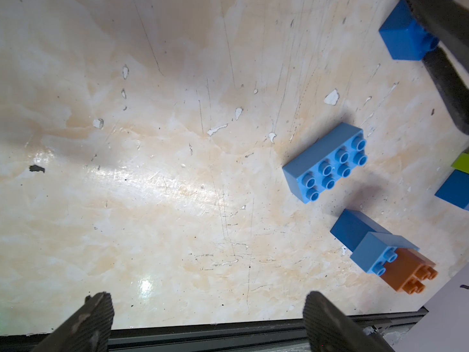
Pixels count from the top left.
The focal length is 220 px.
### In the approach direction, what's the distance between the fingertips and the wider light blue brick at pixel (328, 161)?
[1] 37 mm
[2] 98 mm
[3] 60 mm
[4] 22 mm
2

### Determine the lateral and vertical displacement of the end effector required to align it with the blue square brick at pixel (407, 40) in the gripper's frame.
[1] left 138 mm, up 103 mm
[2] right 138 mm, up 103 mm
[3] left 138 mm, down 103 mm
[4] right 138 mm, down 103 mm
2

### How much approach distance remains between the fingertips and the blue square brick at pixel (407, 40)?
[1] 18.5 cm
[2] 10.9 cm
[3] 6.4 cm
2

